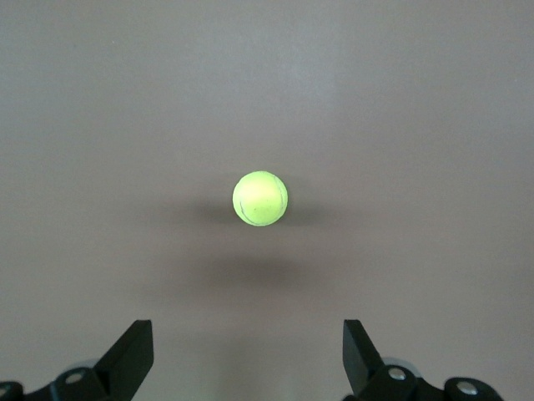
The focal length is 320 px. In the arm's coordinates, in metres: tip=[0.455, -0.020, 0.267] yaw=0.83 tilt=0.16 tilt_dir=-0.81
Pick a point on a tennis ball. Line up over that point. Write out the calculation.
Tennis ball: pixel (260, 194)
Spot straight below the gripper: (262, 211)
Gap right in the picture ≈ -0.002 m
Gap up in the picture ≈ 0.021 m
Picture right, in the arm's axes = (cos(yaw), sin(yaw)) = (cos(0.83), sin(0.83)) = (0.675, 0.738)
Picture up, in the arm's axes = (-sin(yaw), cos(yaw)) = (-0.738, 0.675)
Move = gap right · picture right + gap up · picture up = -0.002 · (0.675, 0.738) + 0.021 · (-0.738, 0.675) = (-0.017, 0.013) m
Goal = tip + move = (0.455, -0.020) + (-0.017, 0.013) = (0.438, -0.007) m
Length of the move = √((-0.017)² + 0.013²) = 0.021 m
Already lined up (within 0.02 m)? 0.021 ≥ 0.02, so no
